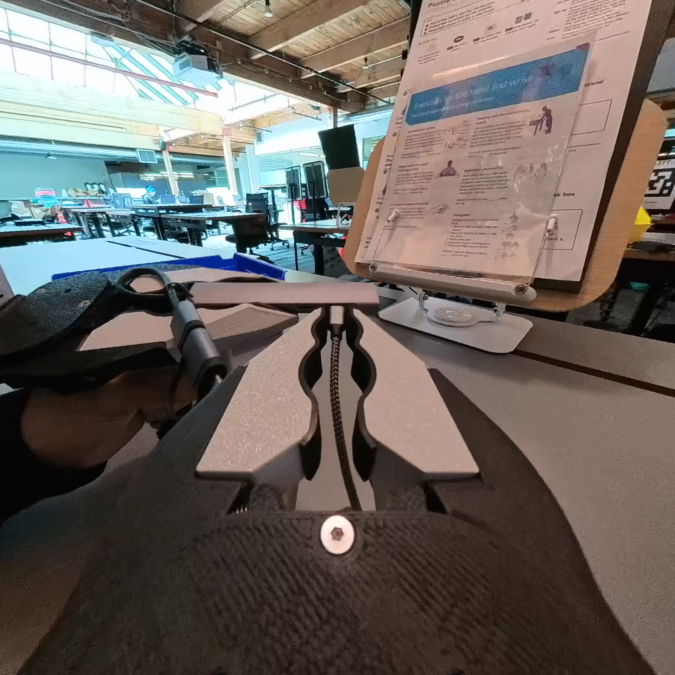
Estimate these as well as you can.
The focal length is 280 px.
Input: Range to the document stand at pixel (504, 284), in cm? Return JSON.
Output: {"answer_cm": 32.5}
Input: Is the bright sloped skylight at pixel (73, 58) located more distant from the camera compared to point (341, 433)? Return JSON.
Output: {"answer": true}
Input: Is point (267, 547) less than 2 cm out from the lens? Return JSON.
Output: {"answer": false}
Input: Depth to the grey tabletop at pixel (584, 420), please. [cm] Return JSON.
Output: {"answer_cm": 27.8}
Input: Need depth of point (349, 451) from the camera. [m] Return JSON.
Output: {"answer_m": 0.249}
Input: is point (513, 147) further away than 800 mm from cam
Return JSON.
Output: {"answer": false}
